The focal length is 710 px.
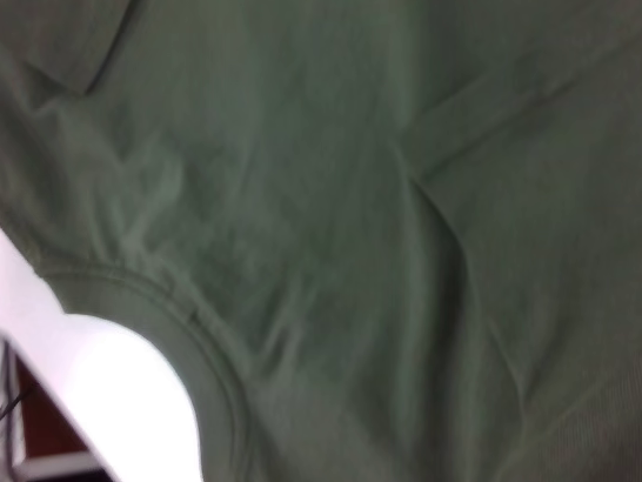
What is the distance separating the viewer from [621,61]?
23.8 centimetres

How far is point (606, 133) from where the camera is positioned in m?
0.238

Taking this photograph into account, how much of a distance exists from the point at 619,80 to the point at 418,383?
0.125 metres

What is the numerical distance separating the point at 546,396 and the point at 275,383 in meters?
0.108

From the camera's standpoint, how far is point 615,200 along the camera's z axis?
0.233 metres

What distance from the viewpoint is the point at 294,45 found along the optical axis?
317 mm

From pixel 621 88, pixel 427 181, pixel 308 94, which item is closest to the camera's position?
pixel 621 88

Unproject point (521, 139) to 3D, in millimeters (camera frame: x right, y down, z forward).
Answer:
(71, -36, 255)

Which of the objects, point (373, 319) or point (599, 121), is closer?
point (599, 121)

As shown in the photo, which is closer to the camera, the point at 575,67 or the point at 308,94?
the point at 575,67

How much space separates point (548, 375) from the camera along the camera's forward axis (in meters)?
0.239

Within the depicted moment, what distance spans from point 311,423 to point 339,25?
0.544 feet

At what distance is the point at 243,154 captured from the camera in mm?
326

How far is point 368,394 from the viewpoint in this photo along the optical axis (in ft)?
0.885

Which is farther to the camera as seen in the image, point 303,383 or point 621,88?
point 303,383

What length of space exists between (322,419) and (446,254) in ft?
0.261

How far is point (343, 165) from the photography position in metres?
0.295

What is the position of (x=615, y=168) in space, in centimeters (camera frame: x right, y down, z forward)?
(9.6, -2.4, 23.5)

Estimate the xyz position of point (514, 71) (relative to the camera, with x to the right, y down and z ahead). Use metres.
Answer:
(0.069, -0.061, 0.257)

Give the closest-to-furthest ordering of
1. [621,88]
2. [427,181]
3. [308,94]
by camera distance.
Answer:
1. [621,88]
2. [427,181]
3. [308,94]

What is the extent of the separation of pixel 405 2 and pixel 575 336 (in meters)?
0.145

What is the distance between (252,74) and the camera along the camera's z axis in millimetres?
329
